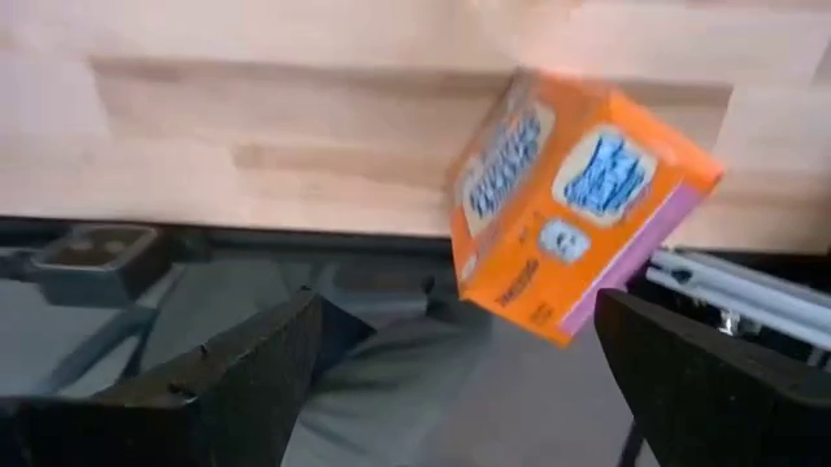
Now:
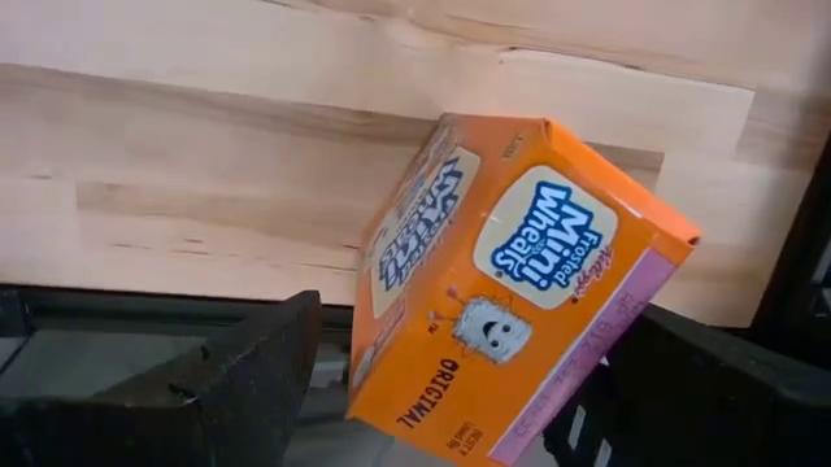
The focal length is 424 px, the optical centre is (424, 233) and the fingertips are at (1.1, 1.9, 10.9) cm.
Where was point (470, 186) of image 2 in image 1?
[547, 138]
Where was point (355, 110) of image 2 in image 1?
[439, 74]
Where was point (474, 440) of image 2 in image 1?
[548, 315]
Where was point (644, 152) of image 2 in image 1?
[712, 89]
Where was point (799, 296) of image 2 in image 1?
out of view
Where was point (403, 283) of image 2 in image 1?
[494, 211]
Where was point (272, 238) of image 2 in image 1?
[381, 183]
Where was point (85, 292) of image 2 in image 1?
[246, 230]
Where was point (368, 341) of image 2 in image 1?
[469, 252]
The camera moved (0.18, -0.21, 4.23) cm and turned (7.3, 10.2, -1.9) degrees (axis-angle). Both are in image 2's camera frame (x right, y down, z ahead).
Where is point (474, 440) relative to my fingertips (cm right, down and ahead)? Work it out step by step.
Match in image 1: (548, 315)
Lens distortion: small
Without the rotation = (548, 315) rotated by (-7.3, -10.2, 1.9) degrees = (468, 372)
Shift in y = 372 - 440 = -68 px
Pixels from centre = 372 - 233 = 139 px
Depth = (focal length * move down - pixels from centre * move ahead) / shift = (424 * (-0.21) - 139 * 4.23) / (-68) = (-89.04 - 587.97) / (-68) = -677.01 / (-68) = 10.0 cm
Right of the camera = (x - centre x) * depth / focal length = (474 - 424) * 10.0 / 424 = 1.2 cm
Down from the camera = (y - centre y) * depth / focal length = (440 - 233) * 10.0 / 424 = 4.9 cm
Offset = (right, down, depth) - fingertips = (1.2, 4.9, 10.0) - (1.1, 1.9, 10.9) = (0.1, 3.0, -0.9) cm
Between the fingers? no
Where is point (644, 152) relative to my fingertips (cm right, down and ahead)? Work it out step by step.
Match in image 1: (712, 89)
Lens distortion: small
Without the rotation = (712, 89) rotated by (-7.3, -10.2, 1.9) degrees = (609, 165)
Shift in x = 609 - 644 = -35 px
Pixels from centre = 609 - 424 = 185 px
Depth = (focal length * move right - pixels from centre * move ahead) / shift = (424 * 0.18 - 185 * 4.23) / (-35) = (76.32 - 782.55) / (-35) = -706.23 / (-35) = 20.2 cm
Right of the camera = (x - centre x) * depth / focal length = (644 - 424) * 20.2 / 424 = 10.5 cm
Down from the camera = (y - centre y) * depth / focal length = (152 - 233) * 20.2 / 424 = -3.9 cm
Offset = (right, down, depth) - fingertips = (10.5, -3.9, 20.2) - (1.1, 1.9, 10.9) = (9.4, -5.8, 9.3) cm
Between the fingers? no
